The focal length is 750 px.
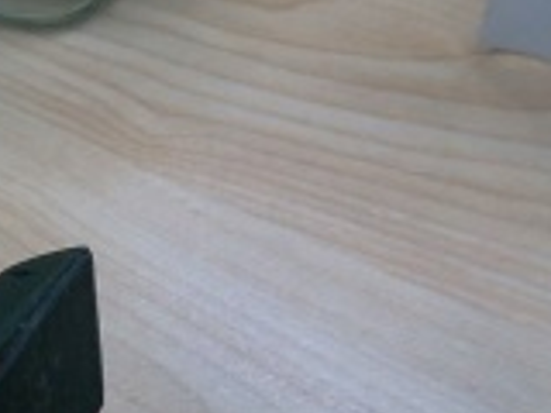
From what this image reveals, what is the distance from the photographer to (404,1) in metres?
0.22

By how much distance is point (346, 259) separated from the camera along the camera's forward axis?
159 millimetres

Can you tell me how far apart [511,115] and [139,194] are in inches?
3.70

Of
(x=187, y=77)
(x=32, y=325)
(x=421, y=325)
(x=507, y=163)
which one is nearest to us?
(x=32, y=325)

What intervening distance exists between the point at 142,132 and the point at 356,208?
0.06 m

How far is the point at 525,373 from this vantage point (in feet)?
0.46

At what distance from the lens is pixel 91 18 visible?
0.22 m

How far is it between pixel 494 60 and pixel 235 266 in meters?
0.10

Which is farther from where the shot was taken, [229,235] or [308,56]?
[308,56]

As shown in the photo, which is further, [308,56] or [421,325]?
[308,56]

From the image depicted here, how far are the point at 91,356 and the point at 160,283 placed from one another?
58 mm

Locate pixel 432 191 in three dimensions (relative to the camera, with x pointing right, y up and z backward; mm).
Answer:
(36, 3, -172)

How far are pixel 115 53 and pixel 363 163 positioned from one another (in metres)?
0.08

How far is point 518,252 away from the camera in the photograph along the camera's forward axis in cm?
15.9

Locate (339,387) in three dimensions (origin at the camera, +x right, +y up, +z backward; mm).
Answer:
(12, -34, -138)

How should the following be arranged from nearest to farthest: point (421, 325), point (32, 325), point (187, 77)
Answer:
point (32, 325), point (421, 325), point (187, 77)

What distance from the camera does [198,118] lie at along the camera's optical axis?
0.19m

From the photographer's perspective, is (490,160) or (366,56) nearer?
(490,160)

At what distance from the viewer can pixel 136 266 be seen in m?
0.16

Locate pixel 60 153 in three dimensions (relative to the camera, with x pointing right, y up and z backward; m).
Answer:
(-0.052, 0.013, -0.184)

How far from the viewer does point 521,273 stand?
155 mm

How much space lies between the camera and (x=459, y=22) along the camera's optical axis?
21.6 cm

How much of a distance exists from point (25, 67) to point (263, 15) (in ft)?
0.22
